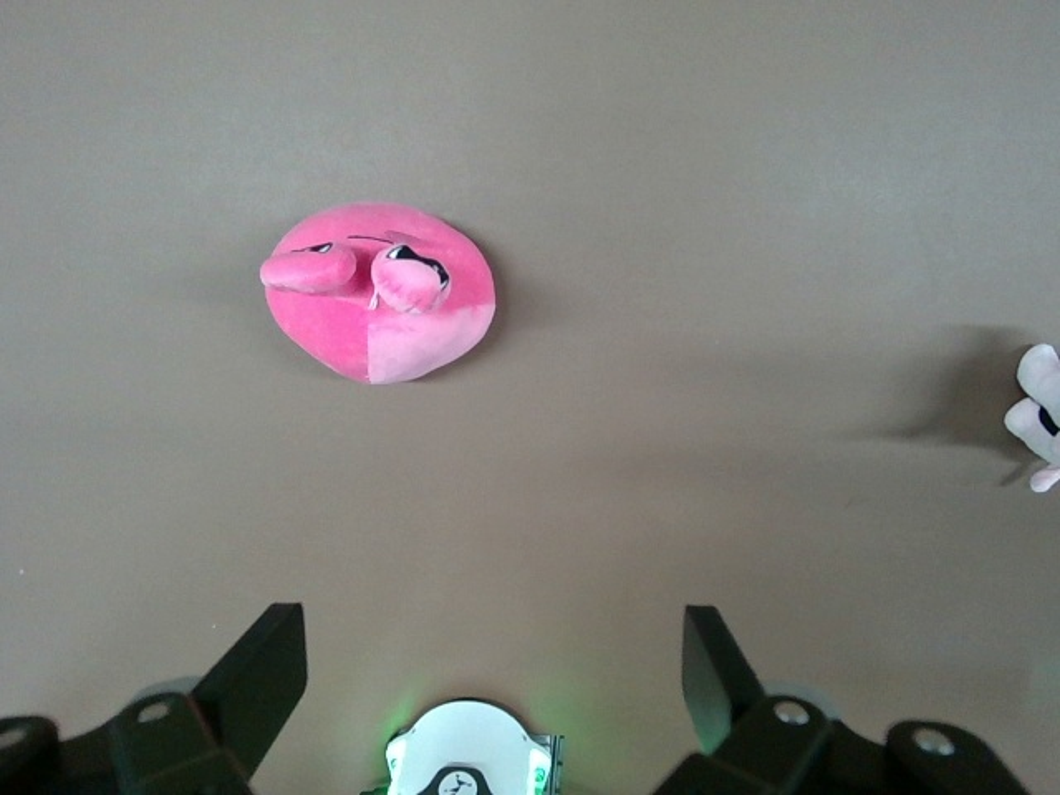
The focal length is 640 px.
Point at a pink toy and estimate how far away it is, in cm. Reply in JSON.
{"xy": [381, 290], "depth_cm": 43.4}
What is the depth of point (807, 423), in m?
0.623
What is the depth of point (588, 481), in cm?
64.2
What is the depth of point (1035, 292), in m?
0.588
